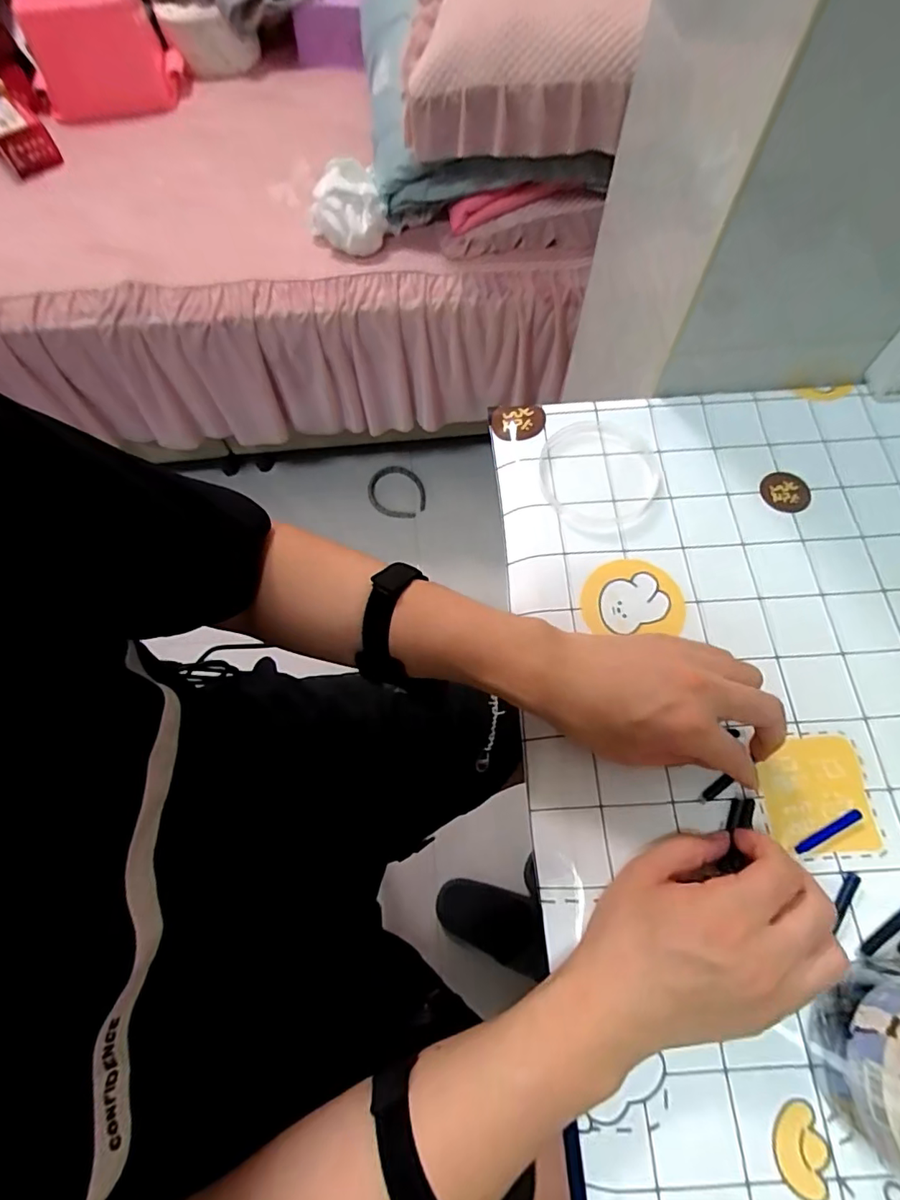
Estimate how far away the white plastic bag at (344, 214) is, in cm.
90.4
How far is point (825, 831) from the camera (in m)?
0.352
